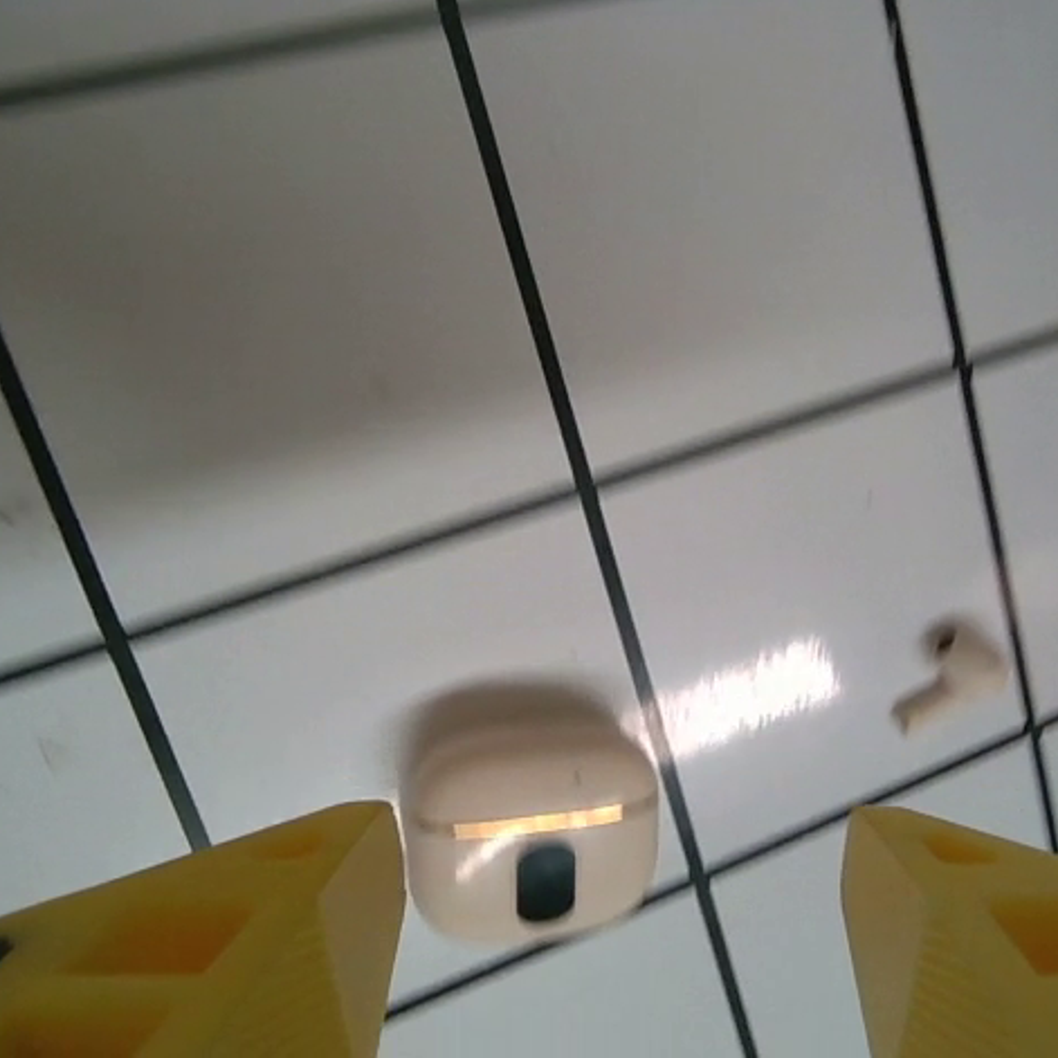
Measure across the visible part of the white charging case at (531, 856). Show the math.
Physical size: about 4.4 cm
Endpoints: (531, 719), (531, 937)
Apparent size = 937 - 719 = 218 px
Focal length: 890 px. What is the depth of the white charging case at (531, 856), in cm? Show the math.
Distance = focal length * physical size / apparent size = 890 * 4.4 / 218 = 18.0 cm
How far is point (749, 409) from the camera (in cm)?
20.4
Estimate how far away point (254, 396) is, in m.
0.17
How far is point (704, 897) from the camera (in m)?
0.22
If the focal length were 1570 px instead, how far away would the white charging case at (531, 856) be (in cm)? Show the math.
Distance = focal length * physical size / apparent size = 1570 * 4.4 / 218 = 31.7 cm
